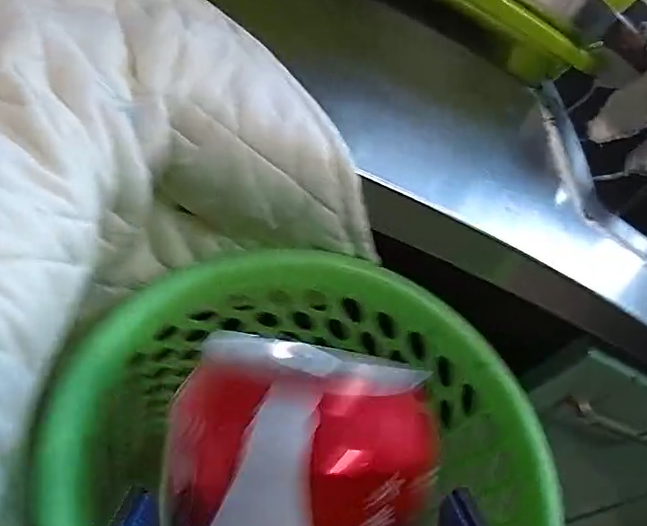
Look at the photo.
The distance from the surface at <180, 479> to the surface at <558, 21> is 425 mm.
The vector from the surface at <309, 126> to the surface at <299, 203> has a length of 38 mm.
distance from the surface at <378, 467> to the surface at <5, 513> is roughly 131 mm
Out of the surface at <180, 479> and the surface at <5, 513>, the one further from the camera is the surface at <5, 513>.
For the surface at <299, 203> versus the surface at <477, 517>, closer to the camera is the surface at <477, 517>.
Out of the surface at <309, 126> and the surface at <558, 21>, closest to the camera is the surface at <309, 126>.
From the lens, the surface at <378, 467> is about 104 mm away.
